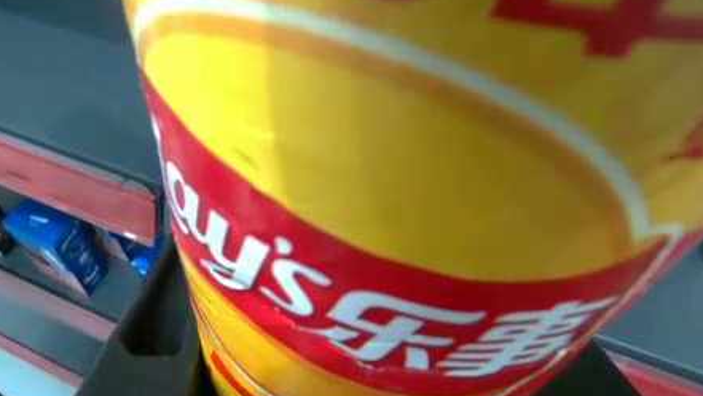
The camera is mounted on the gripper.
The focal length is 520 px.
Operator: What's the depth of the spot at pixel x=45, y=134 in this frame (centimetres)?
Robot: 35.2
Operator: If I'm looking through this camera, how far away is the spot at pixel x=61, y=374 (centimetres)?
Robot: 104.9
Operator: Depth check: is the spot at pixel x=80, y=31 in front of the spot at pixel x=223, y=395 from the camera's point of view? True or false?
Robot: false
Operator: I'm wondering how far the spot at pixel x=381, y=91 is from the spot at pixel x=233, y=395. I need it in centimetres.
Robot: 5.9
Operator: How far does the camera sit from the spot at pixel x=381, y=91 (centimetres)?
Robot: 3.9
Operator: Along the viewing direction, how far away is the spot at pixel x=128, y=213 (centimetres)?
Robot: 33.7
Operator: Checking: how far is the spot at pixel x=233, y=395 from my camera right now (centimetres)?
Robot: 7.8
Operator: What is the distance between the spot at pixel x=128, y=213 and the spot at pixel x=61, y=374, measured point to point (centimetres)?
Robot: 92.9
